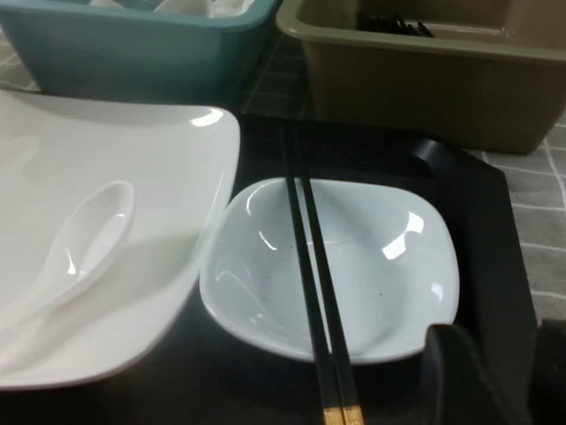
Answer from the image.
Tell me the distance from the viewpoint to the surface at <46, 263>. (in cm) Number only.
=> 30.1
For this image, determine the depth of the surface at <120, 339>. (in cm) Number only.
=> 25.2
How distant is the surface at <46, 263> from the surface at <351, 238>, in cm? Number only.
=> 16.9
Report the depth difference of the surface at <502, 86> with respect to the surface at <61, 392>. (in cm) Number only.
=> 10.0
